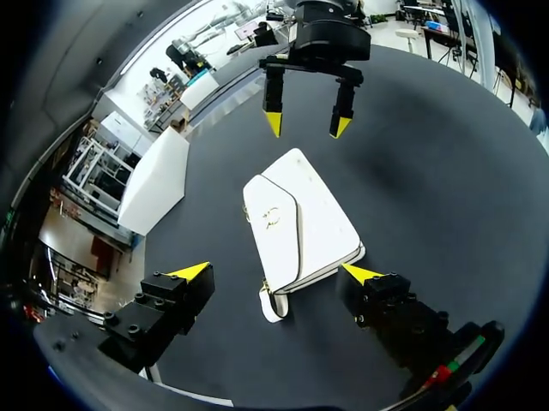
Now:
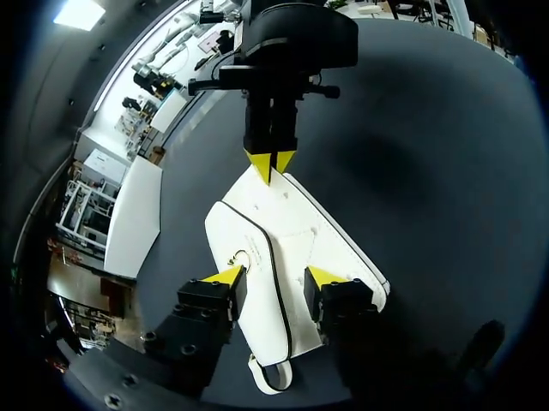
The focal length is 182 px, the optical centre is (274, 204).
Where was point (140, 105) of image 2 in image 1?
[167, 78]
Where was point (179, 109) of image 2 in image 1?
[210, 91]
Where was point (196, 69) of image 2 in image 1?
[228, 54]
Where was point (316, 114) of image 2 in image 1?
hidden
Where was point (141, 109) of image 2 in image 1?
[167, 81]
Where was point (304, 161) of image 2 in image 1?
[322, 161]
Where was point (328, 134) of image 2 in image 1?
[343, 145]
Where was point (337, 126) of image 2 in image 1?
[350, 141]
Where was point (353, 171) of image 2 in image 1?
[354, 174]
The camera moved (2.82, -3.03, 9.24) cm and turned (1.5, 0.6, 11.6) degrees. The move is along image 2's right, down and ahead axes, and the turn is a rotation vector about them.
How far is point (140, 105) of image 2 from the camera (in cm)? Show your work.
In image 1: (167, 78)
Lens distortion: too large to triangulate
Depth by eye ≈ 330.3 cm
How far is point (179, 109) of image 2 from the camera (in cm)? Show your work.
In image 1: (210, 91)
Lens distortion: too large to triangulate
Depth by eye ≈ 114.8 cm
